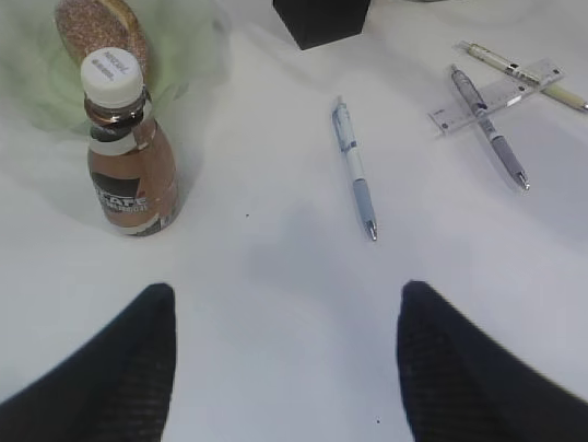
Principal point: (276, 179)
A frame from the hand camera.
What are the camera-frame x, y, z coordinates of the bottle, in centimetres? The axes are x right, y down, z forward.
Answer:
[-9.3, -1.2, 33.7]
